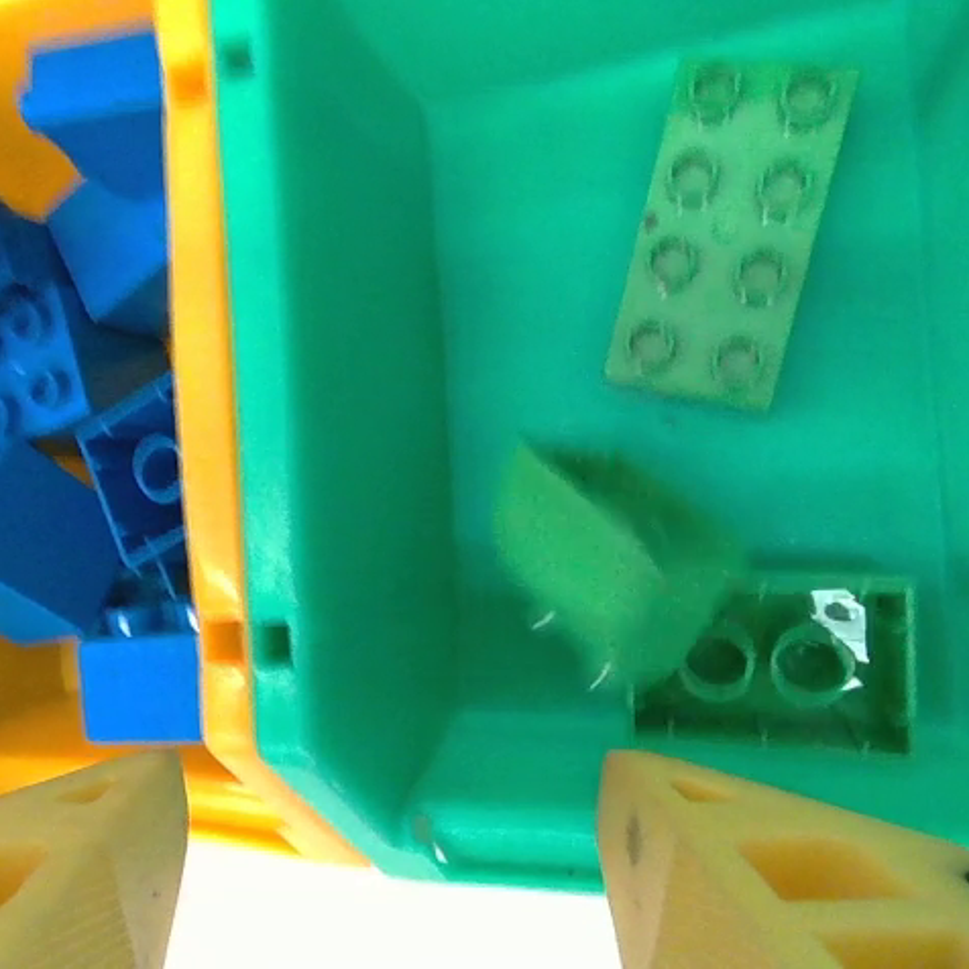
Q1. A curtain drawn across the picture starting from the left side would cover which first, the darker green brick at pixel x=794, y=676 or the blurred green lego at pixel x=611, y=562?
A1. the blurred green lego

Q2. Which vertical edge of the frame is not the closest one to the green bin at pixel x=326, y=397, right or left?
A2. right

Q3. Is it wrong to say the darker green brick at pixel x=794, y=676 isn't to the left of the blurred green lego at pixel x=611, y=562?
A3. no

